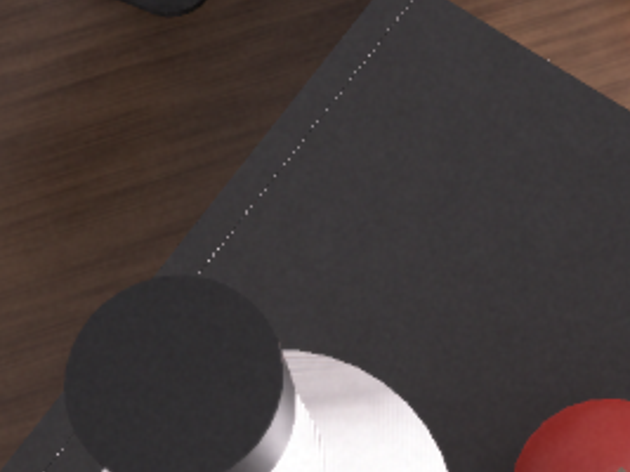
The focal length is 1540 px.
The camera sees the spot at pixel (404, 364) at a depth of 52.2cm.
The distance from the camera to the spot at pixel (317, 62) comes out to 92.3cm.
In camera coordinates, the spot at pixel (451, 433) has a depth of 51.2cm.
